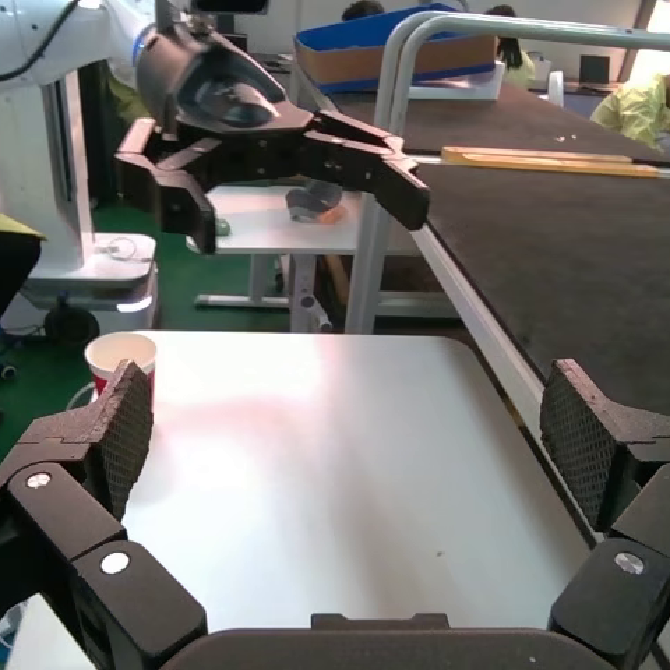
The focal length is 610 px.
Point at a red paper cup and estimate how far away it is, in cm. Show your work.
Location: (124, 345)
Endpoints: (88, 363), (153, 358)
Size in the image = sqrt((153 - 88)**2 + (363 - 358)**2) = 65 px
Physical size ~ 7.5 cm
Distance from the camera = focal length * physical size / size in the image = 610 * 7.5 / 65 = 70.4 cm
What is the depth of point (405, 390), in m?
0.809
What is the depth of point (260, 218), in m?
1.567
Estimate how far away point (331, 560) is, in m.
0.579
